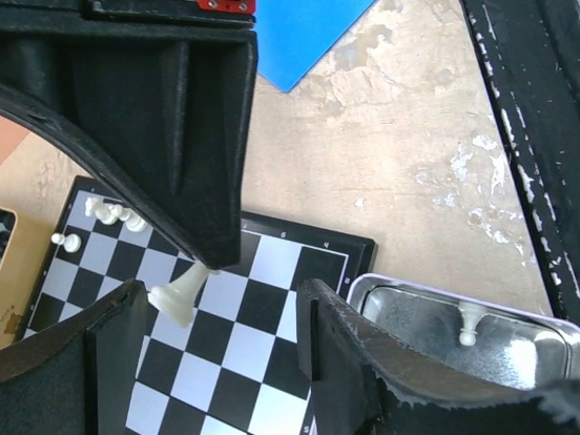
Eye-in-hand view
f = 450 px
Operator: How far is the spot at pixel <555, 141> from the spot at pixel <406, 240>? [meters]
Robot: Approximately 0.11 meters.
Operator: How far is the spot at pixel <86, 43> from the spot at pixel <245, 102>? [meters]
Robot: Approximately 0.05 meters.
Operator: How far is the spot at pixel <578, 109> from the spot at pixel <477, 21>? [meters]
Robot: Approximately 0.09 meters.
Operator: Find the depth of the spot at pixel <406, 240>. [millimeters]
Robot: That's 307 millimeters.
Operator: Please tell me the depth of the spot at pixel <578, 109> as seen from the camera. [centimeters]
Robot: 29 centimeters.
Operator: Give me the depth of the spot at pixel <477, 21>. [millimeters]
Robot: About 332 millimeters from the camera.
